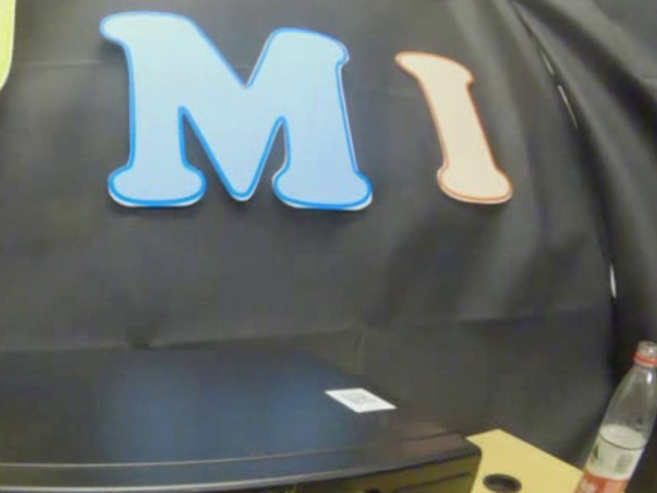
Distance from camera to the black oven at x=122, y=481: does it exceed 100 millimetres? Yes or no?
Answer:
yes
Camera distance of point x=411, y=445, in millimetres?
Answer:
231 millimetres
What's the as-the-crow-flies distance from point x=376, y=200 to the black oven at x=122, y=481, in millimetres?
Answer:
581 millimetres
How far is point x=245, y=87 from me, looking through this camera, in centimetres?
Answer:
61.1 centimetres
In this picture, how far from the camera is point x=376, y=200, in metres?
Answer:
0.688 metres
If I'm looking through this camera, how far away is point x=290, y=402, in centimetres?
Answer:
27.9 centimetres
